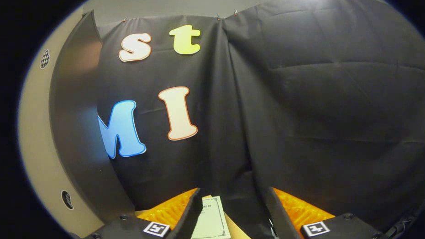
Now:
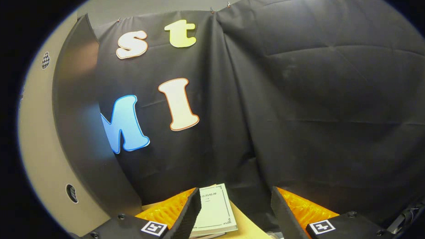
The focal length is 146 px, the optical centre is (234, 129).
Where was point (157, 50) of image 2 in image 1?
[160, 55]
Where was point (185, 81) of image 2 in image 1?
[185, 90]
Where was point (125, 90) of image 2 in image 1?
[125, 94]
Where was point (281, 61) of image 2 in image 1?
[285, 75]
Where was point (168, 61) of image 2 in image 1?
[170, 67]
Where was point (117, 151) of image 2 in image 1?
[112, 155]
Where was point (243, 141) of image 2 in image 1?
[241, 154]
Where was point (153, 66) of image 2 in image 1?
[155, 71]
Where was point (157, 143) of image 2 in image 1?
[154, 151]
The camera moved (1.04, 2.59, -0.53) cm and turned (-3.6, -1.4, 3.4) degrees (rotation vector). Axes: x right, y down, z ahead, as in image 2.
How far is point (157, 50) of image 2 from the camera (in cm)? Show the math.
Match in image 1: (160, 55)
Lens distortion: too large to triangulate
Depth ~ 57.0 cm
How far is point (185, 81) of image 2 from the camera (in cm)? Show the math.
Match in image 1: (185, 90)
Lens distortion: too large to triangulate
Depth ~ 65.6 cm
